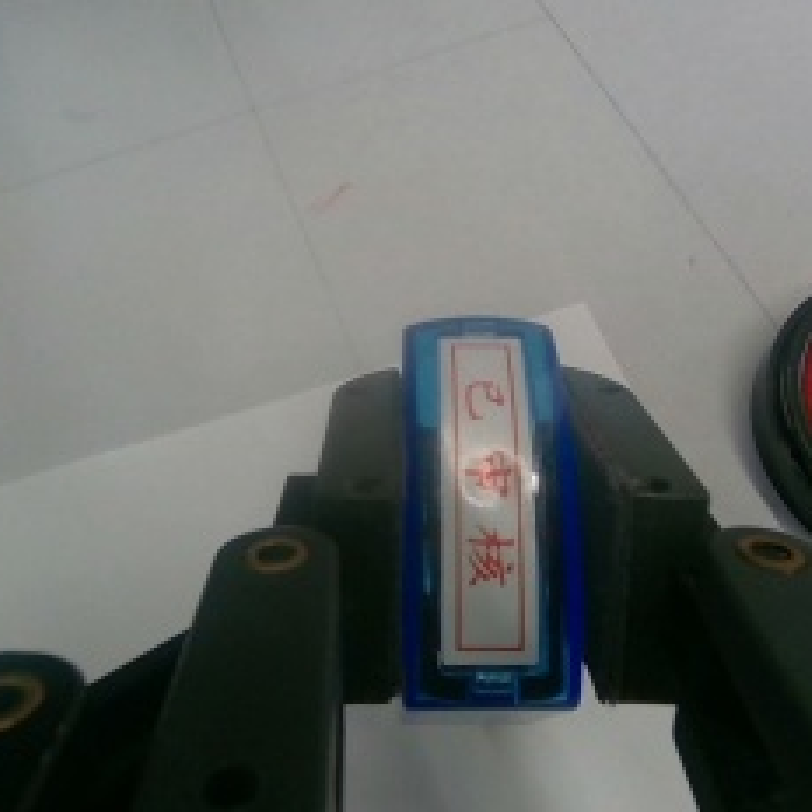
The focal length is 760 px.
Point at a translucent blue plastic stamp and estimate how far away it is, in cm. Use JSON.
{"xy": [488, 505], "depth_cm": 8.4}
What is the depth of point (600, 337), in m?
0.17
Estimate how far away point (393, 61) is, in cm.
22.0
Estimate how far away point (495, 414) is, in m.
0.09
